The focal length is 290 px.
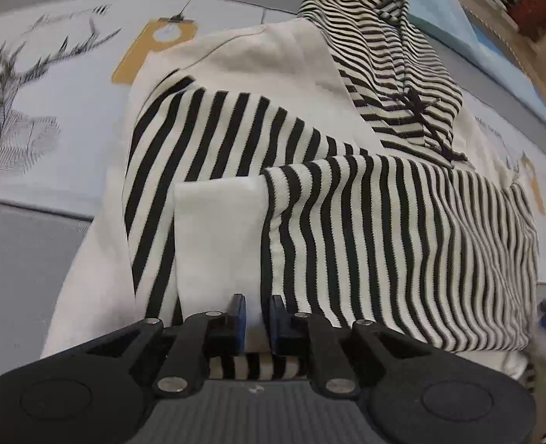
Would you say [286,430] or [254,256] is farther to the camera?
[254,256]

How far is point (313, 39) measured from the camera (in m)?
0.235

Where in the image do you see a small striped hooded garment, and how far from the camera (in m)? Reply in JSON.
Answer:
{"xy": [343, 212], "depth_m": 0.190}

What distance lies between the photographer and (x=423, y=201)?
0.209 meters

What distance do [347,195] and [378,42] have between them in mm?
271

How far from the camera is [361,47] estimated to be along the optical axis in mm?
281

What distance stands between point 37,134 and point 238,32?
0.206 meters

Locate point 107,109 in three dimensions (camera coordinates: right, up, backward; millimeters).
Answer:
(-136, 95, -195)

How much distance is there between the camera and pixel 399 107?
0.267m

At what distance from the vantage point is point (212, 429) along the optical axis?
4.4cm

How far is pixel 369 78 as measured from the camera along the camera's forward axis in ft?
0.891

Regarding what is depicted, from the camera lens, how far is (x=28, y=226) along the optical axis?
15.0 centimetres

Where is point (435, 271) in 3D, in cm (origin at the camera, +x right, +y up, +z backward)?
(13.3, -3.8, -20.2)

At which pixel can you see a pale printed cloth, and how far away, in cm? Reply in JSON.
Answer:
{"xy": [55, 71], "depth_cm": 19.4}

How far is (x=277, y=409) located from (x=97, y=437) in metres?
0.038

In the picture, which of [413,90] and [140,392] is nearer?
[140,392]

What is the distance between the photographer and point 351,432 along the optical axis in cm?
4.3

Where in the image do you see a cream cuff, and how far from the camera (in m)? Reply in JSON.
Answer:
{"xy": [215, 236], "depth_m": 0.152}

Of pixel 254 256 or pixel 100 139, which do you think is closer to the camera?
pixel 254 256

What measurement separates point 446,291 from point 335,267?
114 millimetres
